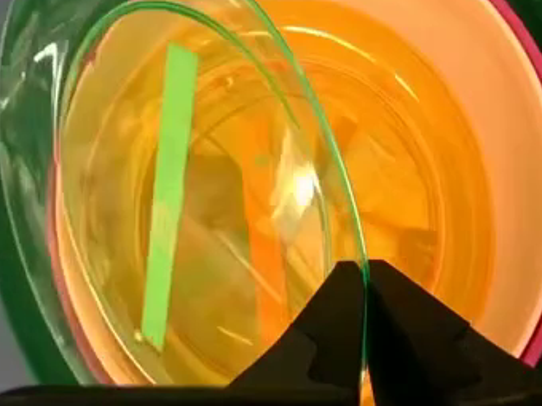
> Which sits further from the lens, the surface at (39, 325) or the surface at (539, 53)?
surface at (39, 325)
> Which sits further from the lens, the surface at (356, 265) or the surface at (499, 287)?
surface at (499, 287)
> Which sits further from the lens, the surface at (327, 31) or the surface at (349, 306)?
surface at (327, 31)
> Find out if the surface at (346, 281) is farther than 20 cm from the camera
(Y/N)
N
> How much is the distance from the surface at (499, 287) to the surface at (346, 281) (centimeters)? Number only.
7.6
